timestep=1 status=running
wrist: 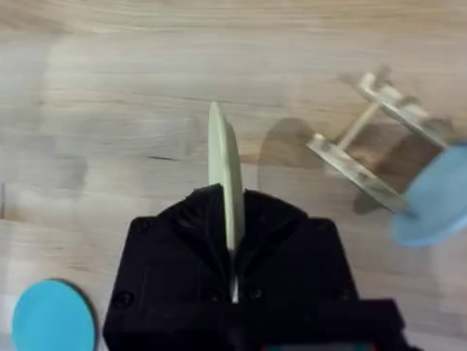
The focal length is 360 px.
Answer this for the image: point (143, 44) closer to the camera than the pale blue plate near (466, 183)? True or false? false
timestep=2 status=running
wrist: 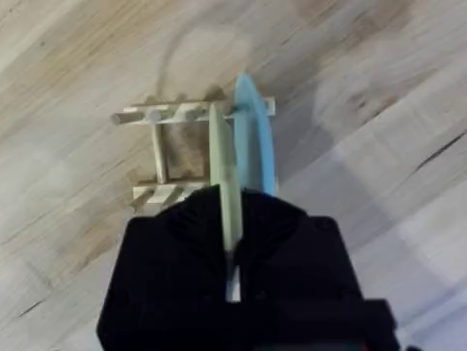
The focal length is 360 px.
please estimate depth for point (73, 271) 33.9 cm
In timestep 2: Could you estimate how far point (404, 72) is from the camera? 29.9 cm
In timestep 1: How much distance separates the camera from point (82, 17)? 41.4 cm
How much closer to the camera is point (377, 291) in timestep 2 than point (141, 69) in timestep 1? 5.8 cm
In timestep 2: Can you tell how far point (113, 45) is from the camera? 30.1 cm
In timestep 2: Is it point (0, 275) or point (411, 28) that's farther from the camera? point (0, 275)
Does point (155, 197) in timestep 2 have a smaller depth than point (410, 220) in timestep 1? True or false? false
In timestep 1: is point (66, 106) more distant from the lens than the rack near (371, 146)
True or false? true
